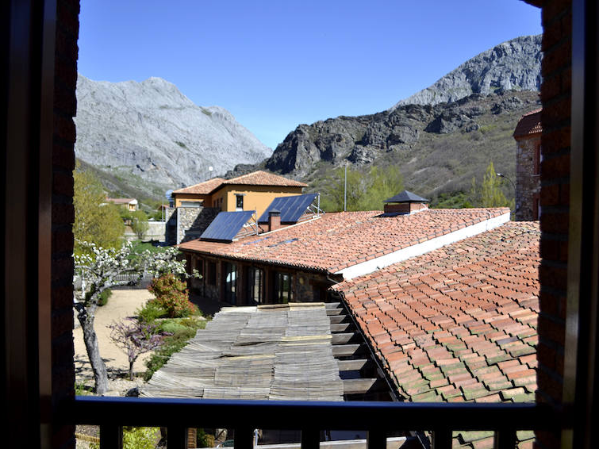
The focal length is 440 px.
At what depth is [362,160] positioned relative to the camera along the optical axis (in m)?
60.6

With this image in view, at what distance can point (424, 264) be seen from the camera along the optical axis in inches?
381

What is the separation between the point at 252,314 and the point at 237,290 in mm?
9470

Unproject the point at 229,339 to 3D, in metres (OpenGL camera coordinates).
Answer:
(-0.97, -1.60, -6.12)

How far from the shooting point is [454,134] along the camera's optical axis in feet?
185

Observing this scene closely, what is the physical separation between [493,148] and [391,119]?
22925 mm

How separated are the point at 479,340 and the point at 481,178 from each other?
36382 millimetres

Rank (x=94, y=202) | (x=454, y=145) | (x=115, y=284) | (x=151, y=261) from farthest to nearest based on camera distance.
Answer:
1. (x=454, y=145)
2. (x=94, y=202)
3. (x=151, y=261)
4. (x=115, y=284)

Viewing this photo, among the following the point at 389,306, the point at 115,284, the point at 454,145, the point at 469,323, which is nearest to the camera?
the point at 469,323

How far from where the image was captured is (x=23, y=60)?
122cm

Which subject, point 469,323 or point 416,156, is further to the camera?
point 416,156

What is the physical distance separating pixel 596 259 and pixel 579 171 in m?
0.25

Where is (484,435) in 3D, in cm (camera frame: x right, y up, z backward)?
(133, -151, -306)

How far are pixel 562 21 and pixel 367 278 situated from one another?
8275mm

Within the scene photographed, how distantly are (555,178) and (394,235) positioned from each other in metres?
10.9

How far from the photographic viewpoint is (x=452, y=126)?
59154 mm

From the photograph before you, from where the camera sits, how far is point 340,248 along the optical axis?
11.9 m

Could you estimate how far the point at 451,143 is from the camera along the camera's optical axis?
53.0 metres

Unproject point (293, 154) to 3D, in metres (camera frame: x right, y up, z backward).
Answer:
(-0.97, 11.24, -69.91)

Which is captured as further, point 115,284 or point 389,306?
point 115,284

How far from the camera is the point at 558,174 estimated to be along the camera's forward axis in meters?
1.38

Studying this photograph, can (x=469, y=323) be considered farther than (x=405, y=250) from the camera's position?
No

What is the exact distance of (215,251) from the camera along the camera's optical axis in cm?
1793
